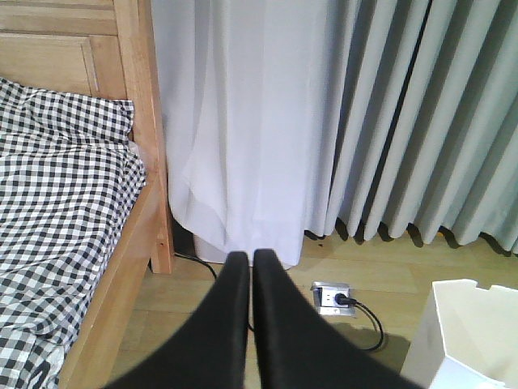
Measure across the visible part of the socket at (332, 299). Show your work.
Real size ≈ 9.6 cm
Opposite edges: (332, 315), (333, 283)
Size in the image = √((333 - 332)² + (315 - 283)²) = 32 px
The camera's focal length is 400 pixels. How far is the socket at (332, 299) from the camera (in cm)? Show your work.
Distance = focal length × real size / size in the image = 400 × 9.6 / 32 = 120.0 cm
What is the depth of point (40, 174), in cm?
79.7
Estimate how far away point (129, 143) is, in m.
1.003
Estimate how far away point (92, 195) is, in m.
0.781
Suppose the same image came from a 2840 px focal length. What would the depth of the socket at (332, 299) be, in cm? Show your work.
Distance = focal length × real size / size in the image = 2840 × 9.6 / 32 = 852.0 cm
